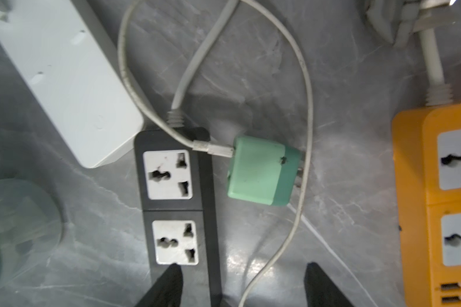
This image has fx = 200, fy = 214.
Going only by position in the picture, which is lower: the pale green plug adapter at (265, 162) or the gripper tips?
The gripper tips
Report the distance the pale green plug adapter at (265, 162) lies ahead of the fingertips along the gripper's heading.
5.9 cm
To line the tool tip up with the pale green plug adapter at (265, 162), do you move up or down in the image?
Up
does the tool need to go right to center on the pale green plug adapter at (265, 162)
Yes
